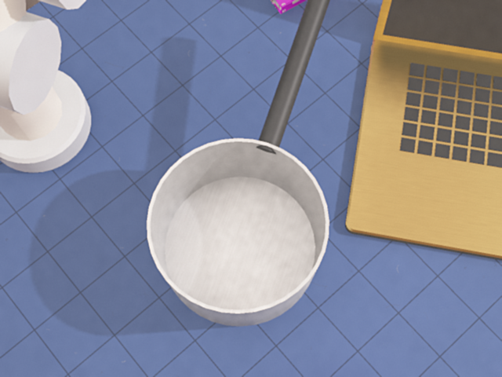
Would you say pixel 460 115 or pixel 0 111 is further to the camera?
pixel 460 115

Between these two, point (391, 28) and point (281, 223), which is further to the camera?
point (391, 28)

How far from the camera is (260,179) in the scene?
755mm

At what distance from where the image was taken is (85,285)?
721mm

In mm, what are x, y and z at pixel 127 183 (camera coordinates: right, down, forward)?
(-136, -6, 759)

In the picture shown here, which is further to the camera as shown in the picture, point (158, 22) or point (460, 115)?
point (158, 22)

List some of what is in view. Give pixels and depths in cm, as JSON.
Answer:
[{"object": "pot", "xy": [244, 213], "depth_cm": 74.3}]

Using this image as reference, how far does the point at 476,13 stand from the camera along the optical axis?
0.749m

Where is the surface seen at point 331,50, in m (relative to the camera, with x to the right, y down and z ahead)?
(0.095, -0.162, 0.814)

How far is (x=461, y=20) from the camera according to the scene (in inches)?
29.90

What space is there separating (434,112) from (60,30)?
17.67 inches

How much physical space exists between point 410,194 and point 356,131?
0.096 meters

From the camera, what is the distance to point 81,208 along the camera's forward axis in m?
0.750

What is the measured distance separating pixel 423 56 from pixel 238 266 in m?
0.324

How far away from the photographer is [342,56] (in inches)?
31.94

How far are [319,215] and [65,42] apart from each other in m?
0.378

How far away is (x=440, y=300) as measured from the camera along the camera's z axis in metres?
0.714

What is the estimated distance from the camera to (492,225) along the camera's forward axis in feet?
2.388
